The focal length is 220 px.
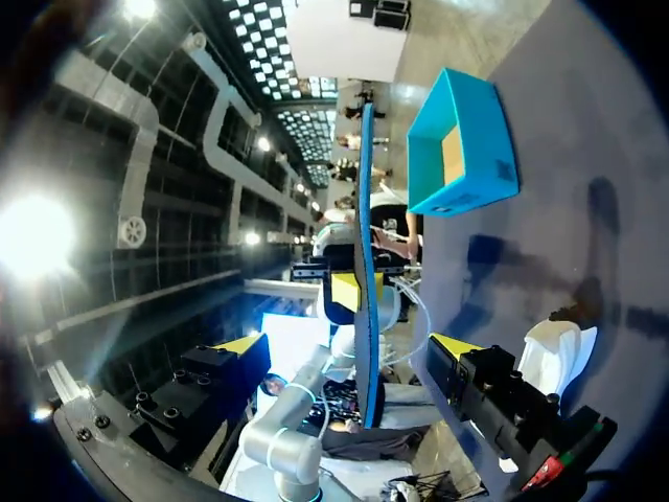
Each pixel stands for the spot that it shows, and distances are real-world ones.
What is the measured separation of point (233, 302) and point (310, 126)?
6588mm

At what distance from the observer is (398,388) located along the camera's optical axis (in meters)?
1.471

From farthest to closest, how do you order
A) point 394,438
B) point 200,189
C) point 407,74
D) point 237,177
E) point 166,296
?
point 237,177 > point 200,189 > point 166,296 > point 407,74 > point 394,438

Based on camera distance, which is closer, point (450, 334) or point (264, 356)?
point (264, 356)

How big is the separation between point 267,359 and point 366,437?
9.903ft

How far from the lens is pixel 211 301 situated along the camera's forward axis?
5373mm

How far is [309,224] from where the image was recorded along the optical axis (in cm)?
791.8

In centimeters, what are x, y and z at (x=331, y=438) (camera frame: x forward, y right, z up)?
(212.9, -22.6, -234.9)

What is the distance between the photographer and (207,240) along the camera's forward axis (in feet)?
16.918

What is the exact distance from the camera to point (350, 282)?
0.184 m

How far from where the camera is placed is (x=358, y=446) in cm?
205.9

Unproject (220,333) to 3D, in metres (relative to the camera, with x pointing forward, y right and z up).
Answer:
(5.578, -3.928, -2.306)

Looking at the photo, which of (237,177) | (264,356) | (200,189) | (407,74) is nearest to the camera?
(264,356)

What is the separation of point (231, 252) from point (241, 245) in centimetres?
53.6

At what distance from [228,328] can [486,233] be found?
7274 millimetres

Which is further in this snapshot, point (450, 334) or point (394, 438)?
point (394, 438)

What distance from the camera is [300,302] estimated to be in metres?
6.811

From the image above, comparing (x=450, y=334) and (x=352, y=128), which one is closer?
(x=450, y=334)

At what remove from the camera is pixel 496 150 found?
1.067 ft

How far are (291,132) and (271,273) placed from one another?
17.430 feet

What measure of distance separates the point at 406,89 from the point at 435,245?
14.474 ft

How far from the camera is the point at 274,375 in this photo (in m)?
1.754

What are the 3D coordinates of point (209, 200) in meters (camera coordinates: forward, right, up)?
(5.022, -3.832, 1.561)
